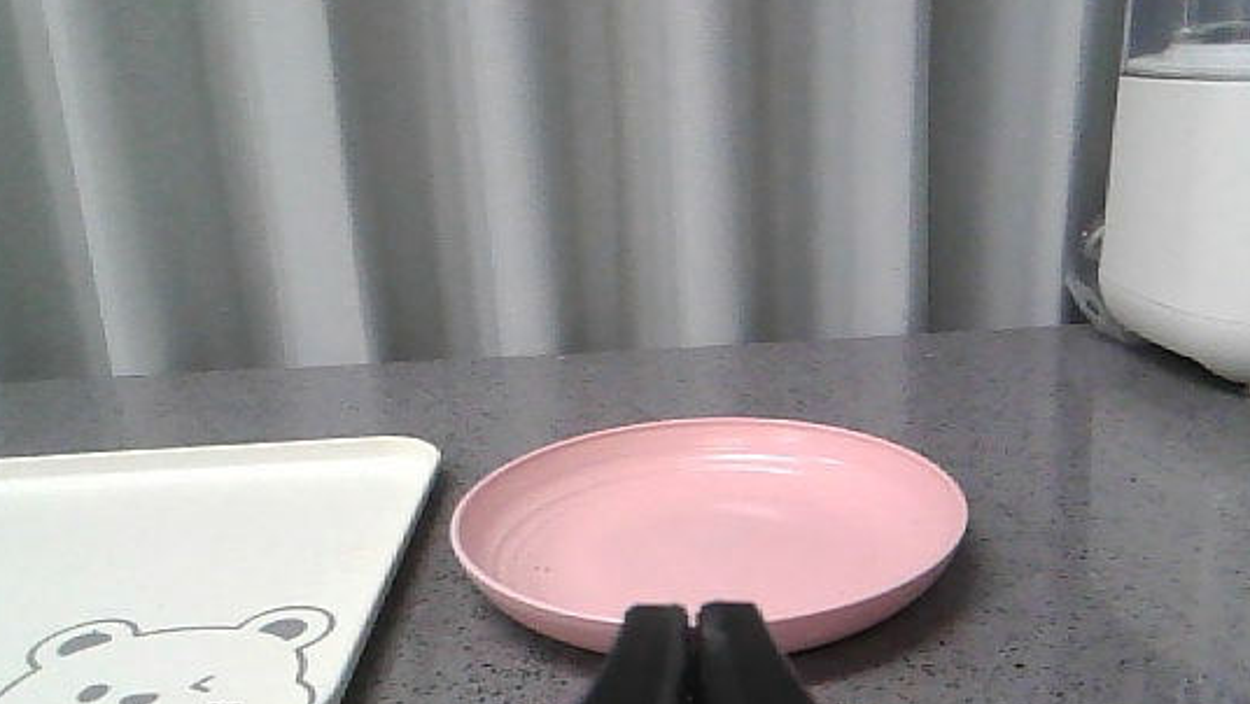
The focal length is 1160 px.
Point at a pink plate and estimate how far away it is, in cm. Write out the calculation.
Pixel: (817, 523)
Edges: (451, 533), (961, 533)
Span in the image = 961 − 451 = 510 px
Actual span ≈ 19.0 cm
Distance = focal length × actual span / span in the image = 1160 × 19.0 / 510 = 43.2 cm
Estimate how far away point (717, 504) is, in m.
0.502
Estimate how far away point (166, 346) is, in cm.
78.8
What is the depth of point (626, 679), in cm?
9.8
